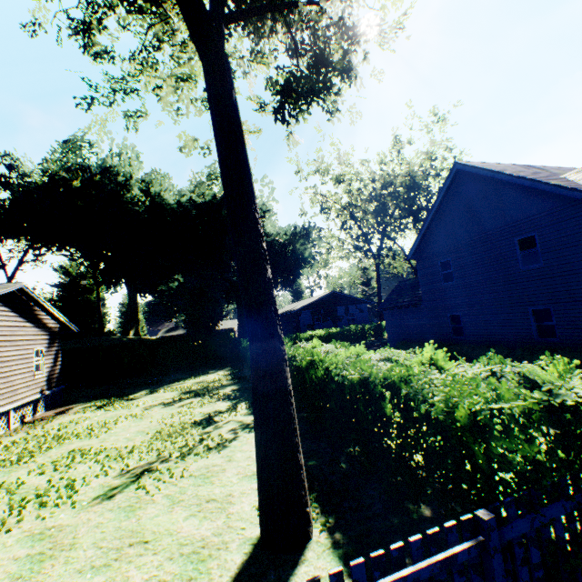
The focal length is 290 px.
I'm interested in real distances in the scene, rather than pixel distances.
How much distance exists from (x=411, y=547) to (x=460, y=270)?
18268mm

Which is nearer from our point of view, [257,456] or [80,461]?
[257,456]

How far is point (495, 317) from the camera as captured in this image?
1600 cm

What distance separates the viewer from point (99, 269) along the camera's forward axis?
47031 mm

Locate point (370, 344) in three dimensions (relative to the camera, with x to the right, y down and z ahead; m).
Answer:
(8.17, 5.46, 29.89)

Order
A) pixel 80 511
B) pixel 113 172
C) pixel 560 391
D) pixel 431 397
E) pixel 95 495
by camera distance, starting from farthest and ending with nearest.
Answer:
1. pixel 113 172
2. pixel 95 495
3. pixel 80 511
4. pixel 431 397
5. pixel 560 391

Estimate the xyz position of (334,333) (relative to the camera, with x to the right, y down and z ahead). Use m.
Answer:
(4.96, 4.85, 33.41)

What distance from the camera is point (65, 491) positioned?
270 inches

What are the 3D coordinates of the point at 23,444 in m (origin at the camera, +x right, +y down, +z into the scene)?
(-9.97, 5.71, 10.84)

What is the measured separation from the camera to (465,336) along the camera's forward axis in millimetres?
17938

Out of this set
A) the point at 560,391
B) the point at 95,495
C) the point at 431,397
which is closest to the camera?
the point at 560,391

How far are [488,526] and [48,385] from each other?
2122 cm

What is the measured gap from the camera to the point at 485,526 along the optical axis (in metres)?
2.69

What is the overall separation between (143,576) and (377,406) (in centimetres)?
438

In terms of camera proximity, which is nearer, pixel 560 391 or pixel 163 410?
pixel 560 391

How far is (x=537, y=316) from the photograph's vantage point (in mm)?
14273

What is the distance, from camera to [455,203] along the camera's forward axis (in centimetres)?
1781

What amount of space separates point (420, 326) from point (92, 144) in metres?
47.6

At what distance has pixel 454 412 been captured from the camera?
5.09m

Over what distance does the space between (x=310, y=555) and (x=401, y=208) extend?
126 feet

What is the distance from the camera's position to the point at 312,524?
4660 mm

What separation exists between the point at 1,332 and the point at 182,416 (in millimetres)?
9326

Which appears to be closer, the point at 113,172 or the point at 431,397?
the point at 431,397
